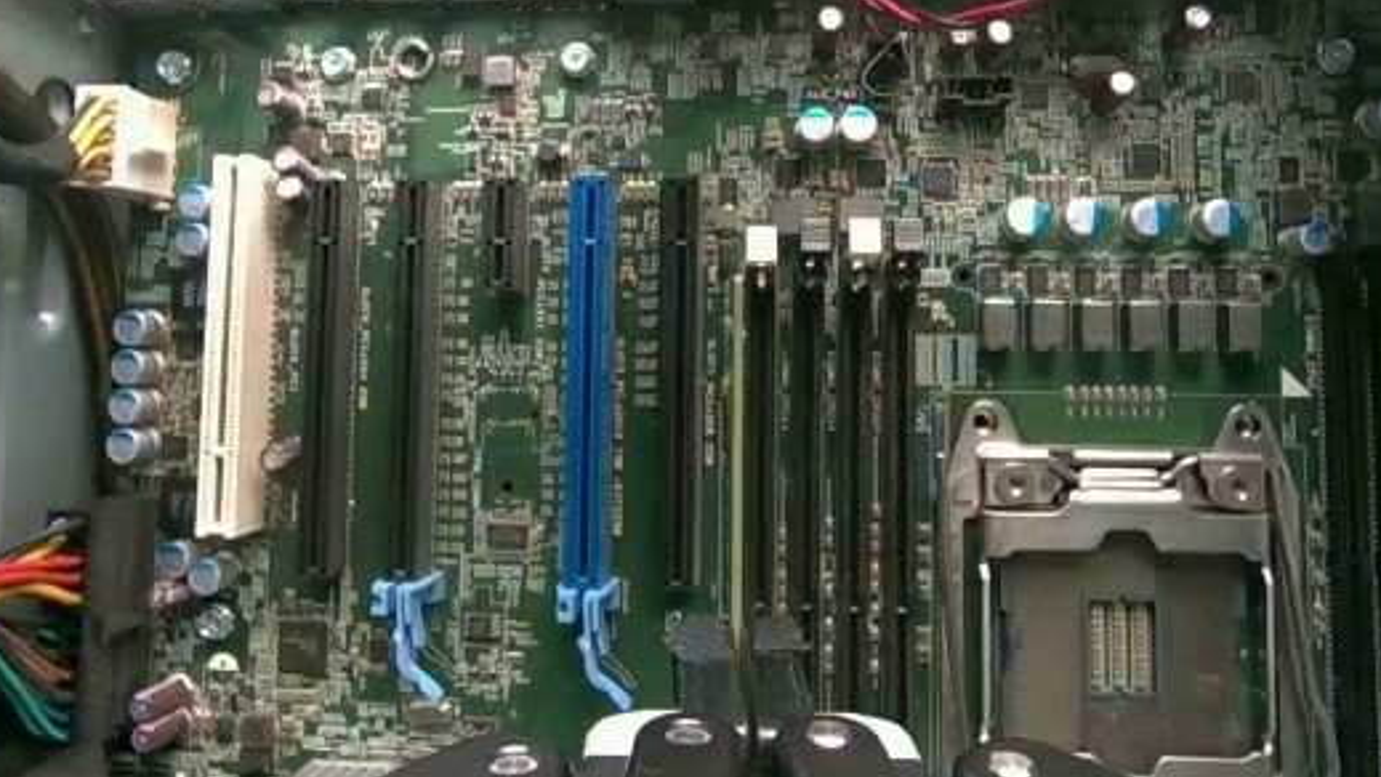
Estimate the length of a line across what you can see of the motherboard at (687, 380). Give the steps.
Physical size ≈ 27.2 cm
Edges: (119, 390), (1319, 370)
Size in the image = √((1319 - 119)² + (390 - 370)²) = 1200 px
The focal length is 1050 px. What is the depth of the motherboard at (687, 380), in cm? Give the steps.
Distance from the camera = focal length × physical size / size in the image = 1050 × 27.2 / 1200 = 23.8 cm
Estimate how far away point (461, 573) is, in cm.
24.1
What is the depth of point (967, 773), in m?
0.089
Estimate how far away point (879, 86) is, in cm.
24.1
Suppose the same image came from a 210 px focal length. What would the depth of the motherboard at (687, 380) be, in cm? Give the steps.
Distance from the camera = focal length × physical size / size in the image = 210 × 27.2 / 1200 = 4.8 cm
